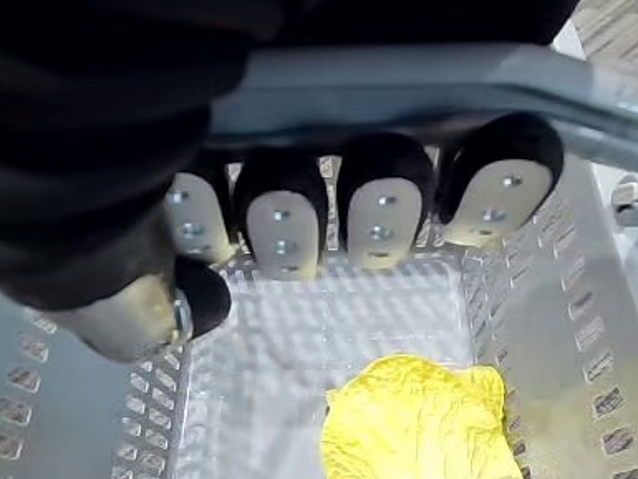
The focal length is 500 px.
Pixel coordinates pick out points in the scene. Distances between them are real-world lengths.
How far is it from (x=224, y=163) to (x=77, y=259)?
31 millimetres

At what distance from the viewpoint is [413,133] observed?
3.26 inches

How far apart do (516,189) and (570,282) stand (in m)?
0.148

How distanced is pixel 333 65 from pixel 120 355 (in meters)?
0.064

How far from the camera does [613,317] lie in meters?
0.180

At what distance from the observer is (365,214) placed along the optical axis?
0.290 feet

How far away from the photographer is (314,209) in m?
0.086

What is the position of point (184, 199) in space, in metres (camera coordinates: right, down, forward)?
(-0.023, -0.007, 0.085)

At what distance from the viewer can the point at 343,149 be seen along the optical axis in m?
0.086

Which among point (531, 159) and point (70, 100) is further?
point (531, 159)

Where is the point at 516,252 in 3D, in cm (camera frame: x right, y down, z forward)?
(10.2, 0.7, 26.9)

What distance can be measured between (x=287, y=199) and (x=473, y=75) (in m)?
0.033

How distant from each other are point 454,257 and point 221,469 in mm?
220

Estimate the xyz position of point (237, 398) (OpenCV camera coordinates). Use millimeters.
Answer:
(-56, 111, 339)

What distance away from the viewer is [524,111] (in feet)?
0.261

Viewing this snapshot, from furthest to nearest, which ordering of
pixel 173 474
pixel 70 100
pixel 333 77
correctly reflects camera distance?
1. pixel 173 474
2. pixel 333 77
3. pixel 70 100

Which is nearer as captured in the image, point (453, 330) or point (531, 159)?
point (531, 159)

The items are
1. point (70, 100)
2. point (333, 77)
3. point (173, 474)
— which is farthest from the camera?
point (173, 474)

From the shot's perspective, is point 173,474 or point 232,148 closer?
point 232,148

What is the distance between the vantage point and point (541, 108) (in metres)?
0.079

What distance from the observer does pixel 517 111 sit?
0.261 ft

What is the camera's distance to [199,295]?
102mm

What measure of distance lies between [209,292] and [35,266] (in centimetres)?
4.4
